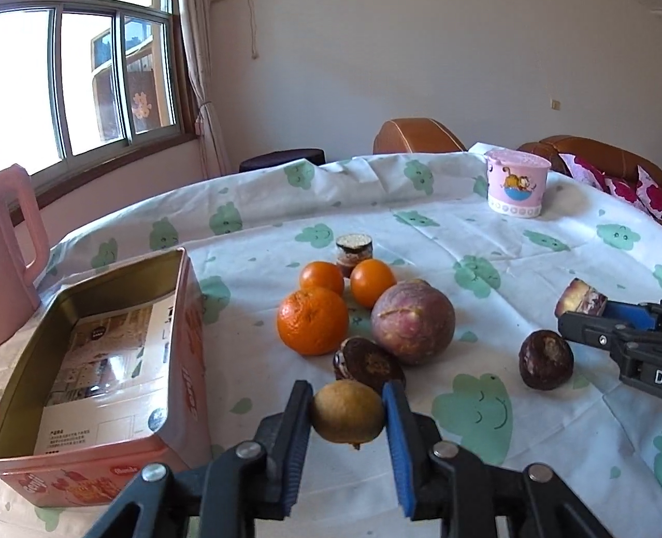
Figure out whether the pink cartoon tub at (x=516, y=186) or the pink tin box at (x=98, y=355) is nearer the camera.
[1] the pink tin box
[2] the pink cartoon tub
1
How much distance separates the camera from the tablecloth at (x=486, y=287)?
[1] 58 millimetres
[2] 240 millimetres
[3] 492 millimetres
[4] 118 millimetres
2
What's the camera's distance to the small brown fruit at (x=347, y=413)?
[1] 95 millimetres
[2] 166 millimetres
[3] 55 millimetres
1
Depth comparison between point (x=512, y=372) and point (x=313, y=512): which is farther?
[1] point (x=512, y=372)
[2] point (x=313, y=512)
1
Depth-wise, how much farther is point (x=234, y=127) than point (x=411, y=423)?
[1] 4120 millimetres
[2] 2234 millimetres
2
